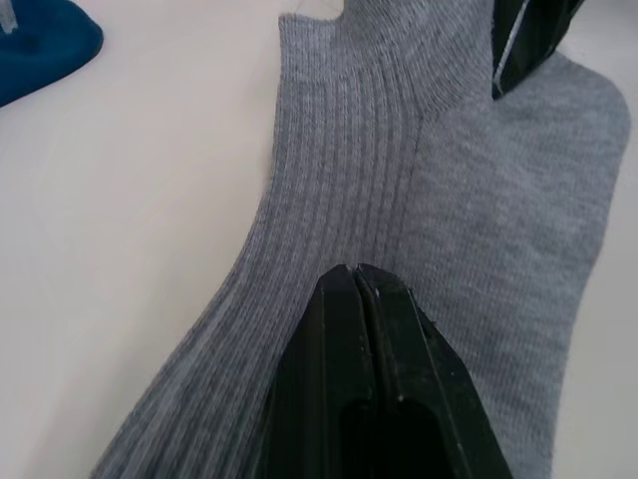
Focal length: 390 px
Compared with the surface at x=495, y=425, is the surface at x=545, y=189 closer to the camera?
no
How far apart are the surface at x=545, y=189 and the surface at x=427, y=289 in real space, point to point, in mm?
Close to 42 mm.
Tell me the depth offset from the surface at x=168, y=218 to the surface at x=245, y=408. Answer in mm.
Depth difference is -39 mm.
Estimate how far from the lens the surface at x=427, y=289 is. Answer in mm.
Approximately 89 mm.
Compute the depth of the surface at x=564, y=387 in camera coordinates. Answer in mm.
The depth is 78 mm.
